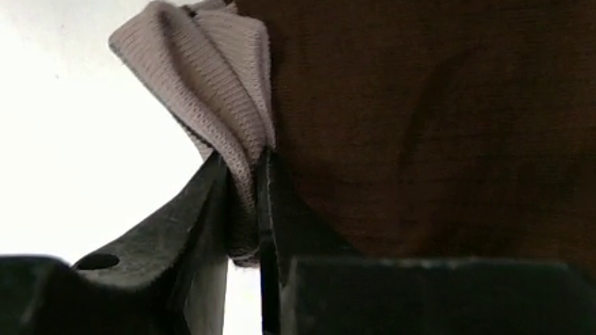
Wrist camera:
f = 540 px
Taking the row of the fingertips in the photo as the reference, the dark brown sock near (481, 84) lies above it.
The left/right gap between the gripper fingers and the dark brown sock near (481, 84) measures 5.4 cm to the right.
